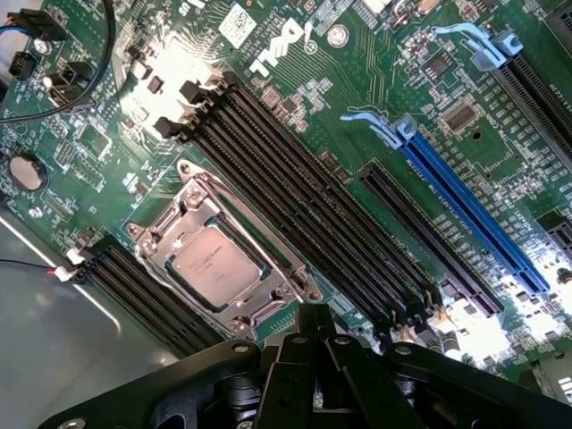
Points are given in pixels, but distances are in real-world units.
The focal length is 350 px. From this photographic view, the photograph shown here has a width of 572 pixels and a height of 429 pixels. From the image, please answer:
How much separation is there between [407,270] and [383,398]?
0.325 ft

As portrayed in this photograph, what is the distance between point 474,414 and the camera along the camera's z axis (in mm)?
83

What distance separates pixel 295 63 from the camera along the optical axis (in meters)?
0.145

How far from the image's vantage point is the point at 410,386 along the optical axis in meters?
0.098

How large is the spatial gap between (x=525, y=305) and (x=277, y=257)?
4.78 inches

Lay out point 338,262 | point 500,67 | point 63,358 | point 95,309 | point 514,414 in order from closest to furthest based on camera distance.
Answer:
point 514,414 → point 500,67 → point 338,262 → point 63,358 → point 95,309

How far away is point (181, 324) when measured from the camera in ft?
0.742

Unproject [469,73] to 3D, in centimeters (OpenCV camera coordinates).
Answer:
(7.0, -5.5, 13.2)

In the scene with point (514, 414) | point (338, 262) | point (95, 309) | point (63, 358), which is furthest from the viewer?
point (95, 309)

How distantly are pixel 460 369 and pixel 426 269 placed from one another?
0.081 meters

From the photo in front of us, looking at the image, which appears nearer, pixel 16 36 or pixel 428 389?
pixel 428 389

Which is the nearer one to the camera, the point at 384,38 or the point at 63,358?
the point at 384,38

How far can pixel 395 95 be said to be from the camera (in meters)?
0.141

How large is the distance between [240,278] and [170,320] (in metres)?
0.070

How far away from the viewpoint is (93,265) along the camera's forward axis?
0.219 metres

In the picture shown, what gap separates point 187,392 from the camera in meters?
0.087

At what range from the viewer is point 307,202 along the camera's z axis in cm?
16.4

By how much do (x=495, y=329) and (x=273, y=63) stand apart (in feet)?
0.543

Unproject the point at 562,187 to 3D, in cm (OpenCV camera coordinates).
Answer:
(11.2, -1.3, 14.0)

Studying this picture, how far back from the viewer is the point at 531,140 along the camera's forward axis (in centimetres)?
13.6

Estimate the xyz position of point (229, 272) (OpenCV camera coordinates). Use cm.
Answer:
(-3.1, 2.9, 19.1)

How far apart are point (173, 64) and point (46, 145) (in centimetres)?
9.7

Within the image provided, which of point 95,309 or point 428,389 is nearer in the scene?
point 428,389
